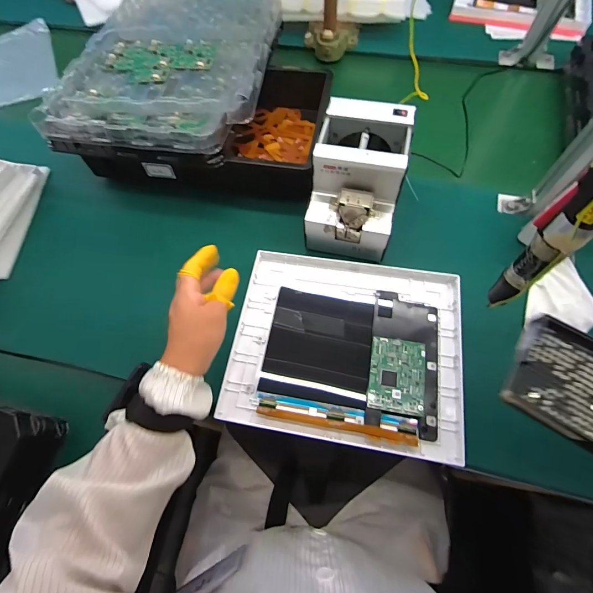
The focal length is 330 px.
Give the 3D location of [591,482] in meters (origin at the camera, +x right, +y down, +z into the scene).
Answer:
(0.365, 0.230, 0.404)

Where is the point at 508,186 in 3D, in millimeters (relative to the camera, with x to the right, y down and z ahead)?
(550, -287, 848)

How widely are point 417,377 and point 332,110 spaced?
0.390 m

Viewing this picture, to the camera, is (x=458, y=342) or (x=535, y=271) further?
(x=458, y=342)

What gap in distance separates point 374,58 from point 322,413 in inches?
33.59

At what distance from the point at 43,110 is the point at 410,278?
62.4 cm

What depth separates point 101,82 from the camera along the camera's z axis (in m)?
0.559

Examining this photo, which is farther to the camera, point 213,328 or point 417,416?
point 417,416

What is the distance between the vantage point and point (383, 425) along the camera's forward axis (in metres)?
0.416

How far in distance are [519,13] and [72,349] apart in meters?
1.223

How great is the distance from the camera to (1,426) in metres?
0.393

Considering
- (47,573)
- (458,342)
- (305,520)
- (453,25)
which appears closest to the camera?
(47,573)

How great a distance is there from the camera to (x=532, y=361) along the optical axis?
0.961 feet

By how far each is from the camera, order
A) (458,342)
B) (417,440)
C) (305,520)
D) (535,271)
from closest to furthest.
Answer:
(535,271) → (417,440) → (458,342) → (305,520)

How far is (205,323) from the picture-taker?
345 mm

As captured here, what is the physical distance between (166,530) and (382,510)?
22.48 inches

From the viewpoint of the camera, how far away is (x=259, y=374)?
45.3 centimetres

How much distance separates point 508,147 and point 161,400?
97.6 cm

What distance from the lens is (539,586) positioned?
0.603m

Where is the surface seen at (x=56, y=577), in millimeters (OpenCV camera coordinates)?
(-192, 225, 261)

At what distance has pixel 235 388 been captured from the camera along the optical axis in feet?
1.445

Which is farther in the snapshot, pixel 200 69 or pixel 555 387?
pixel 200 69

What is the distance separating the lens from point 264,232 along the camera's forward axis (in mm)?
706
